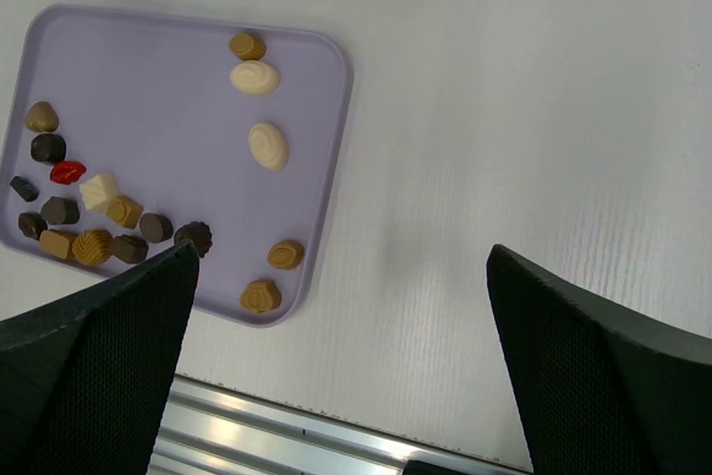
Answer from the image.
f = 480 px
Moving straight along its axis, the tool tip reaches the level of the chocolate at pixel x=49, y=147 after 20.7 centimetres.
The left/right displacement of the lilac tray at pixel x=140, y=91 relative to the tool tip is 17.3 centimetres to the left.
Relative to my fingers, the chocolate at pixel x=49, y=147 is on my left.
